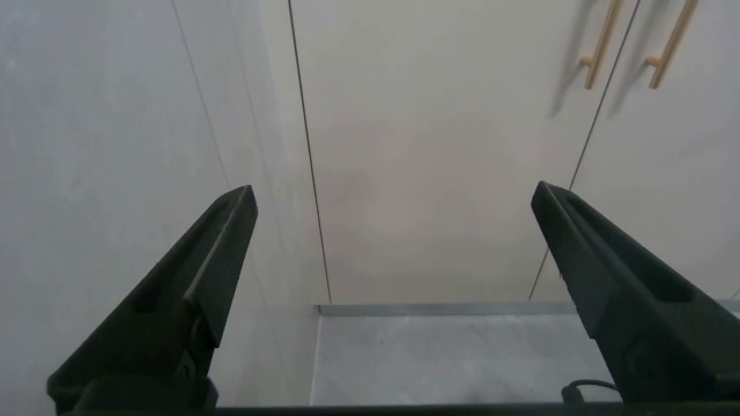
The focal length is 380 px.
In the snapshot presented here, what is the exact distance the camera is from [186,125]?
0.233m

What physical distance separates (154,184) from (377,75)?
0.313 m

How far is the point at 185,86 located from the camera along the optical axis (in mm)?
232

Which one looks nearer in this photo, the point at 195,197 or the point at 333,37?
the point at 195,197

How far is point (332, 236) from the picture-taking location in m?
0.604

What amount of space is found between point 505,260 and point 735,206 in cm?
35.7

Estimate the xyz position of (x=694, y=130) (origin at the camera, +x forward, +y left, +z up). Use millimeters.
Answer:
(504, -441, 113)

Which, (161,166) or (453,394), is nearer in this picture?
(161,166)

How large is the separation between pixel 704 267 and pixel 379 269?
0.583m

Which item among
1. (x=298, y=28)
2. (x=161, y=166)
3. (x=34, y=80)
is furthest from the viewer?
(x=298, y=28)

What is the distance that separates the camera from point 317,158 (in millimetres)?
517

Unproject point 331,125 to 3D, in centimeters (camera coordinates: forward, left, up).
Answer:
(48.6, 4.7, 11.3)

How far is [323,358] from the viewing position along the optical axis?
0.731 meters

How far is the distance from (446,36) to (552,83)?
14.8 centimetres

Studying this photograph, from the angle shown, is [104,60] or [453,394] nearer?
[104,60]

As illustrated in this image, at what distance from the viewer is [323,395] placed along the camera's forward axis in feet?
2.265

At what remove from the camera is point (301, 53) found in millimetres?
428

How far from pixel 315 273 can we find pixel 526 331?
45.2 centimetres

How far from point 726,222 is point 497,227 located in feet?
1.226

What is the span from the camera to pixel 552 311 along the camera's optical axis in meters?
0.784

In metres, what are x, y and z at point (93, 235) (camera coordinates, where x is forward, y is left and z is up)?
(0.163, 0.120, -0.010)

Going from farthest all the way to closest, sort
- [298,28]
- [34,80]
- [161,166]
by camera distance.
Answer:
[298,28] → [161,166] → [34,80]

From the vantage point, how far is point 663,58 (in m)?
0.430
